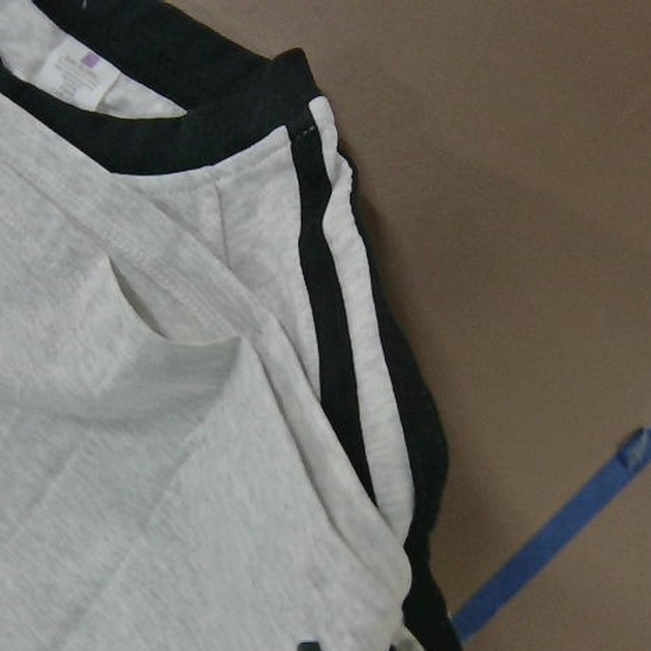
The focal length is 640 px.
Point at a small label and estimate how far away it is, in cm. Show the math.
Position in the image: (74, 73)
Endpoints: (61, 99), (93, 52)
Span in pixels = sqrt((93 - 61)^2 + (99 - 52)^2) = 57 px
True span ≈ 2.1 cm
Distance = focal length * true span / span in pixels = 640 * 2.1 / 57 = 23.6 cm
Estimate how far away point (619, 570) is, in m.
0.217
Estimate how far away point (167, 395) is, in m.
0.213
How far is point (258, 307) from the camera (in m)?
0.232
